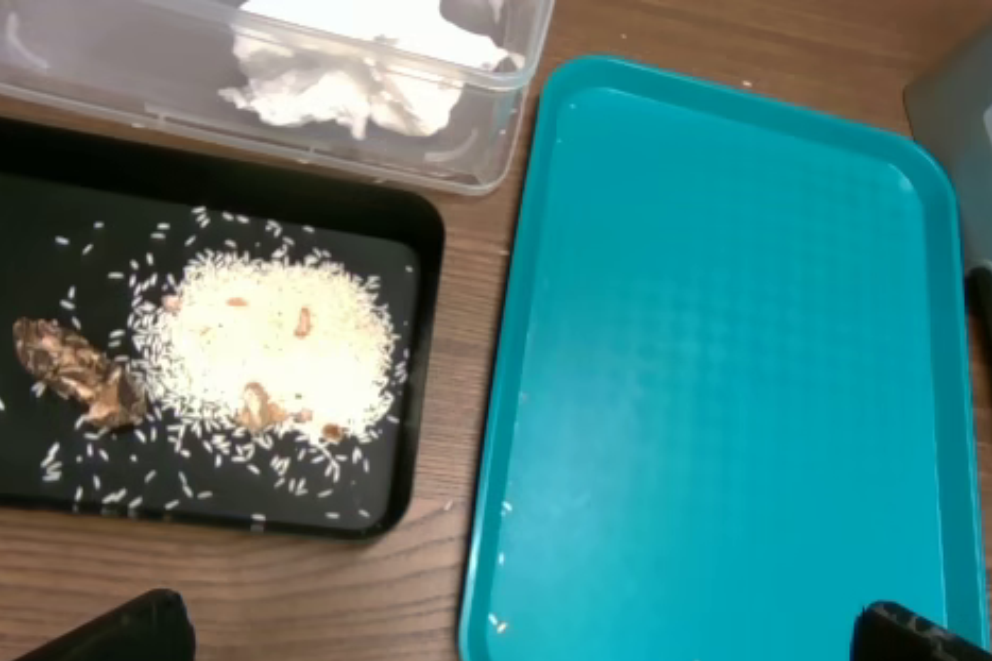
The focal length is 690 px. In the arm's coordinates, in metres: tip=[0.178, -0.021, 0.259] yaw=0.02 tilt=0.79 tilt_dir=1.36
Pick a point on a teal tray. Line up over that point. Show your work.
Teal tray: at (727, 496)
Going straight down, the gripper lands at: (403, 611)
Error right in the picture ≈ 0.181 m
Error up in the picture ≈ 0.064 m
Picture right, in the arm's axes = (cos(yaw), sin(yaw)) = (cos(0.02), sin(0.02)) = (1.000, 0.020)
Picture up, in the arm's axes = (-sin(yaw), cos(yaw)) = (-0.020, 1.000)
Move = error right × picture right + error up × picture up = 0.181 × (1.000, 0.020) + 0.064 × (-0.020, 1.000) = (0.180, 0.068) m
Target = tip + move = (0.178, -0.021) + (0.180, 0.068) = (0.358, 0.047) m
Distance to move = √(0.180² + 0.068²) = 0.192 m
Lined up to begin with (within 0.02 m)? 0.192 ≥ 0.02, so no
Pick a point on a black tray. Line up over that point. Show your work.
Black tray: at (62, 179)
Going straight down, the gripper lands at: (403, 611)
Error right in the picture ≈ -0.193 m
Error up in the picture ≈ 0.217 m
Picture right, in the arm's axes = (cos(yaw), sin(yaw)) = (cos(0.02), sin(0.02)) = (1.000, 0.020)
Picture up, in the arm's axes = (-sin(yaw), cos(yaw)) = (-0.020, 1.000)
Move = error right × picture right + error up × picture up = -0.193 × (1.000, 0.020) + 0.217 × (-0.020, 1.000) = (-0.197, 0.213) m
Target = tip + move = (0.178, -0.021) + (-0.197, 0.213) = (-0.019, 0.192) m
Distance to move = √((-0.197)² + 0.213²) = 0.290 m
Lined up to begin with (within 0.02 m)? 0.290 ≥ 0.02, so no
